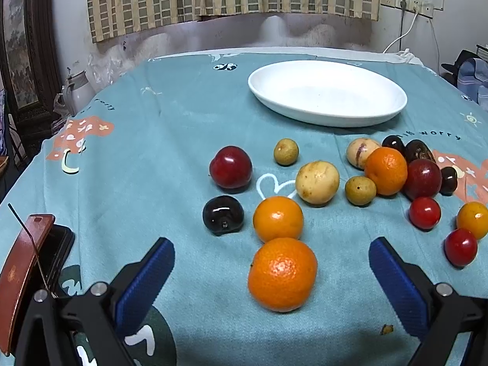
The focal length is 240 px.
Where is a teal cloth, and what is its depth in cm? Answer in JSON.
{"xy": [321, 362], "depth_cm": 10.6}
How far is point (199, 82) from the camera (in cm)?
43.6
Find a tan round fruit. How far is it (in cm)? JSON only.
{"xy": [317, 182], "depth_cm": 19.2}
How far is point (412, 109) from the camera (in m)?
0.357
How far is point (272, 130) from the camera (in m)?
0.298
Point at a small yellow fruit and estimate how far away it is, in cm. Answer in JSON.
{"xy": [286, 150], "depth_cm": 23.8}
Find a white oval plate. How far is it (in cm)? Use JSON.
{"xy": [332, 94], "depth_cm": 38.1}
